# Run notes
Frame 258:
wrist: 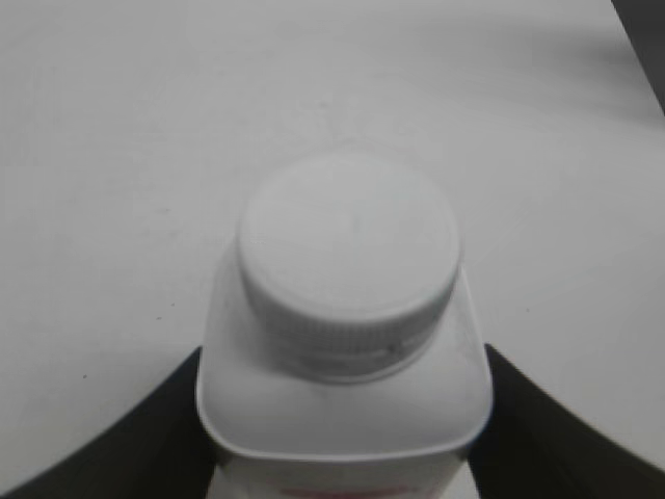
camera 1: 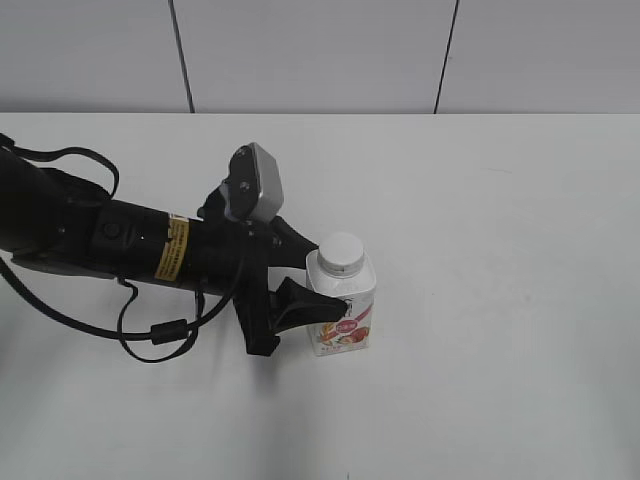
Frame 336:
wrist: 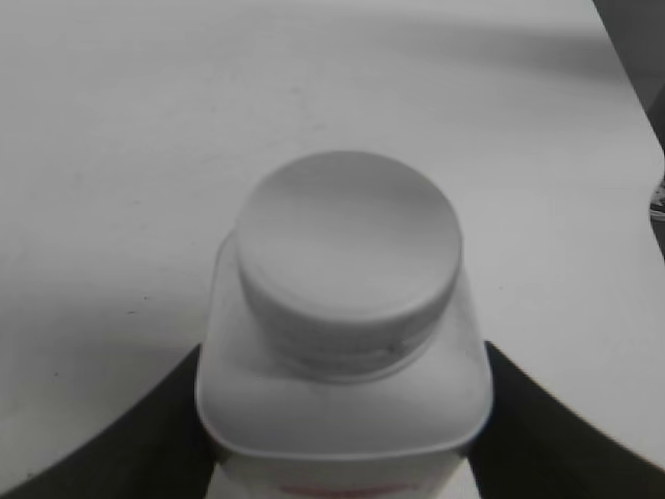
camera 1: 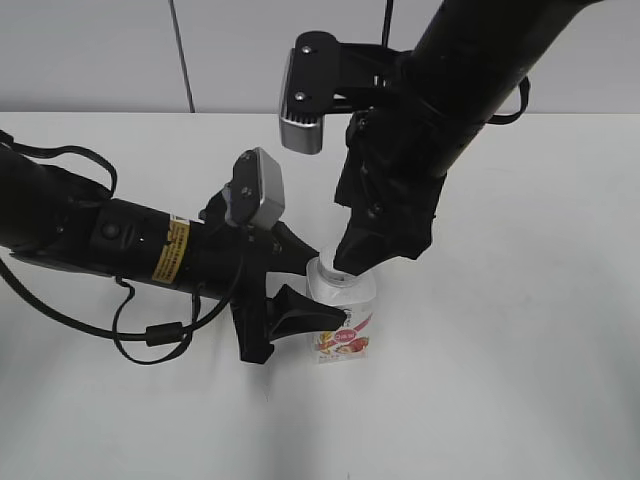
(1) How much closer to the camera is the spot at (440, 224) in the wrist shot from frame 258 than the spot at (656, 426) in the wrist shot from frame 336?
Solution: 8.3 cm.
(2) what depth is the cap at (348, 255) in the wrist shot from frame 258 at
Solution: Approx. 8.6 cm.
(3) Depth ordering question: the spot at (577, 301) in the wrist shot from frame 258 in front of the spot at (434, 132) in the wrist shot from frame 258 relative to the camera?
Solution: Yes.
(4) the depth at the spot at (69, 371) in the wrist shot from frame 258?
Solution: Approx. 18.1 cm.
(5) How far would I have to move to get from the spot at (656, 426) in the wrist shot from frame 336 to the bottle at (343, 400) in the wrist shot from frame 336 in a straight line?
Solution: Approx. 14.4 cm.
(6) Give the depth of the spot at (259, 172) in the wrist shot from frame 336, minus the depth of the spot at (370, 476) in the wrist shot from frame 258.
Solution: 14.1 cm.
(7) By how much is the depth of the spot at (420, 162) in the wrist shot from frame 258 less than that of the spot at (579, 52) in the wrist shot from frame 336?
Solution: 4.6 cm.
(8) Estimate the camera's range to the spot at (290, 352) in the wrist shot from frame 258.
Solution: Approx. 8.8 cm.
